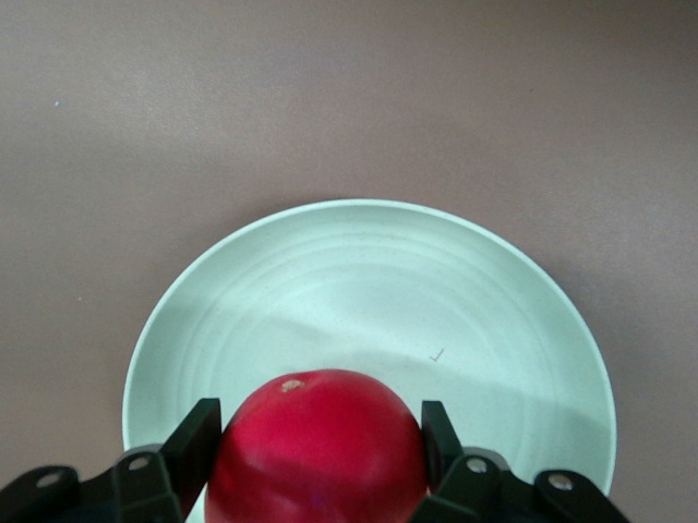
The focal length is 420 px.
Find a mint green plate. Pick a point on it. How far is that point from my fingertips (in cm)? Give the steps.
Where the fingertips would meet: pixel (324, 416), depth ≈ 16.4 cm
Mint green plate: pixel (400, 293), depth ≈ 20.4 cm
Forward = object depth − fingertip depth = 20.4 − 16.4 = 4.0 cm
Right of the fingertips ≈ 3.4 cm
Down from the fingertips ≈ -4.5 cm
Total distance = √(forward² + right² + down²) = √(4.0² + 3.4² + (-4.5)²) = 6.9 cm
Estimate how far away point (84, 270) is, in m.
0.217
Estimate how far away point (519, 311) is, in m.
0.196
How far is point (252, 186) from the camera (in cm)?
20.7
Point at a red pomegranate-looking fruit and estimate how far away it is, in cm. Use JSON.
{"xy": [323, 446], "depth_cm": 11.5}
